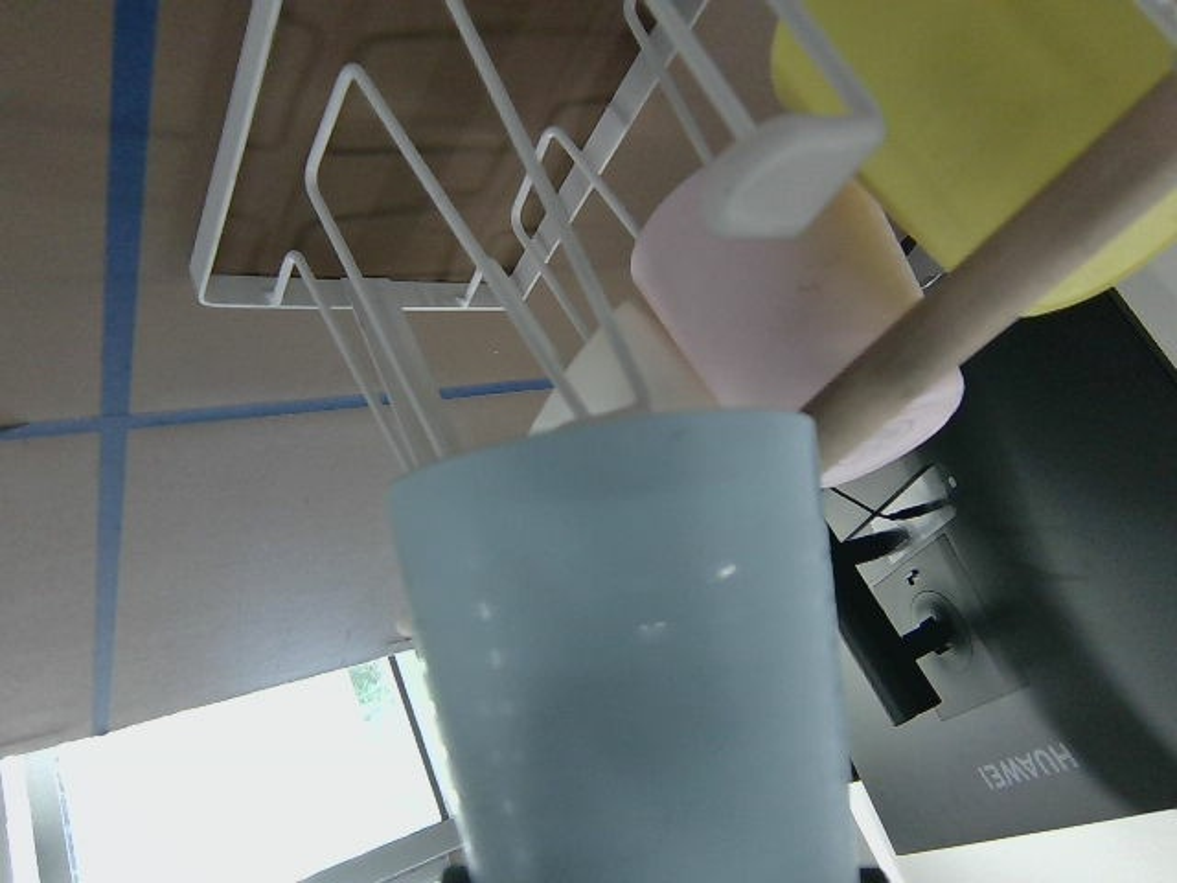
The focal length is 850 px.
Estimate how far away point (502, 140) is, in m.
0.299
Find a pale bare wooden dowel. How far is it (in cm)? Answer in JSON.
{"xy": [1126, 173], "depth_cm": 12.2}
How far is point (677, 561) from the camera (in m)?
0.103
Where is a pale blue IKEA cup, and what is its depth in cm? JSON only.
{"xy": [618, 580], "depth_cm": 10.2}
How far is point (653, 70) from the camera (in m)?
0.283
